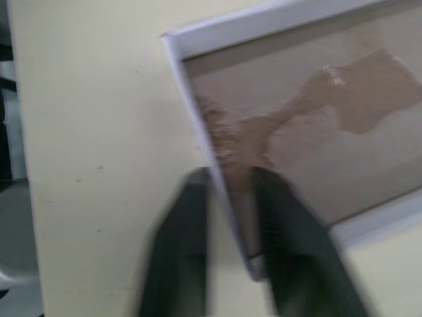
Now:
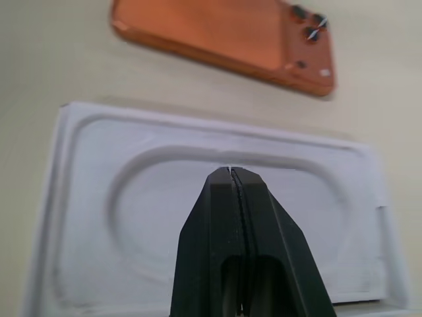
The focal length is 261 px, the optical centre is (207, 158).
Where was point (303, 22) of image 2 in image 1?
out of view
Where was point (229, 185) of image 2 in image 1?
on the gripper
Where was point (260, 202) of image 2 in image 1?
on the gripper
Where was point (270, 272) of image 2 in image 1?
on the gripper
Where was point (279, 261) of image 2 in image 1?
on the gripper
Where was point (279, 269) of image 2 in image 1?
on the gripper
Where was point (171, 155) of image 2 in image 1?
out of view
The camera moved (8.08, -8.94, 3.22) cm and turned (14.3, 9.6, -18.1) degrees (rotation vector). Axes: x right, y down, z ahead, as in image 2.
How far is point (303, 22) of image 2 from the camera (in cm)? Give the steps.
Same point in image 1: out of view, so can't triangulate
Depth by eye ≈ 20.3 cm
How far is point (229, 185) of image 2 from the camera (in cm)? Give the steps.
Same point in image 1: it moves with the camera, so can't triangulate
Depth by eye ≈ 7.8 cm
